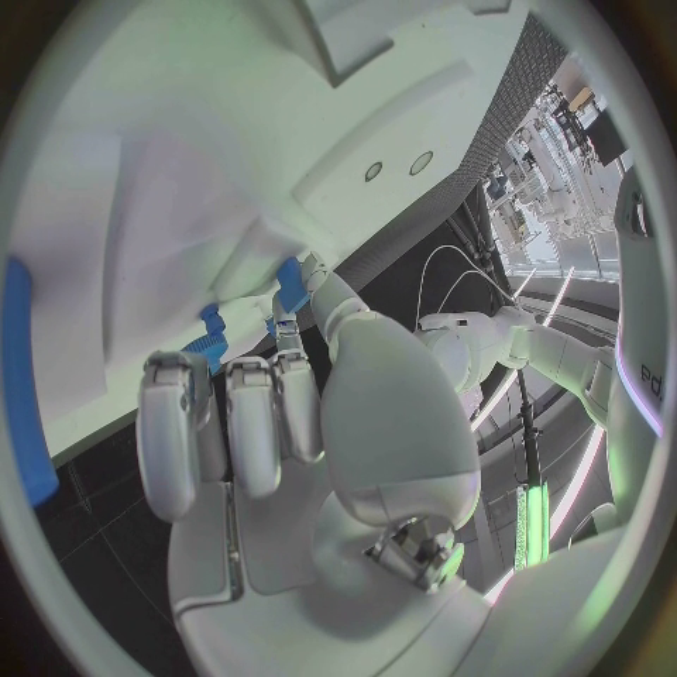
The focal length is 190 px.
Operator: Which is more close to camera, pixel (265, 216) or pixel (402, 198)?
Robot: Pixel (265, 216).
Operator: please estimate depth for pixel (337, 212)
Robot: 115 mm.
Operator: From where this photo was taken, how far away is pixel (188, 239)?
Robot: 61 mm.
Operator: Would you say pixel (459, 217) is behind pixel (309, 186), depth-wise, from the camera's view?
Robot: Yep.
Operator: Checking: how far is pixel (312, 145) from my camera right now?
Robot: 65 mm.
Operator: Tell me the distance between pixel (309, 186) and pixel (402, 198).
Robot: 121 mm.
